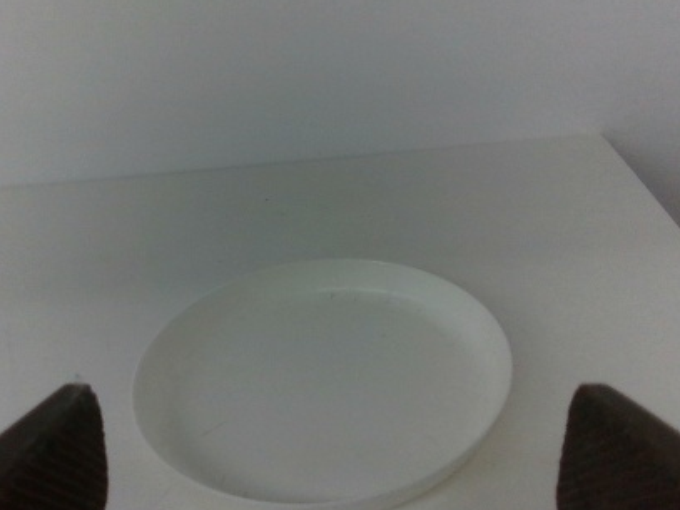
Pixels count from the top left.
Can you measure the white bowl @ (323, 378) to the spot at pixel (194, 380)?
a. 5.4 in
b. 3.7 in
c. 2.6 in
c

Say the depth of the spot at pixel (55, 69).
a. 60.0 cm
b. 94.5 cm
a

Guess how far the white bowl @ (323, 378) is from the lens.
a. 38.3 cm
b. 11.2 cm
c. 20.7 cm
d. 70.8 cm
a

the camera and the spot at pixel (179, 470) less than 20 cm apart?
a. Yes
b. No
b

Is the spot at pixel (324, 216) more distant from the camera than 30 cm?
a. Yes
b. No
a

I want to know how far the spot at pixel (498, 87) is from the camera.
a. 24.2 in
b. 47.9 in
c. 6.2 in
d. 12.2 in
a

